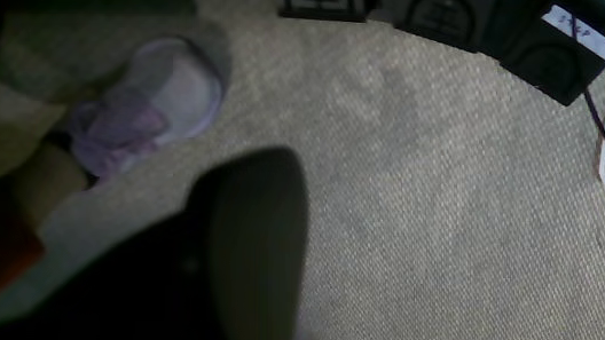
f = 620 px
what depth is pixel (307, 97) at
Looks like 76.7 centimetres.
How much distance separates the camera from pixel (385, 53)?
Depth: 70.9 centimetres.
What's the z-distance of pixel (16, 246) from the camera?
Close to 70.1 centimetres.
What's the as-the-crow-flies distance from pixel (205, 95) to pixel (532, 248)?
Best guess: 43.9 centimetres.
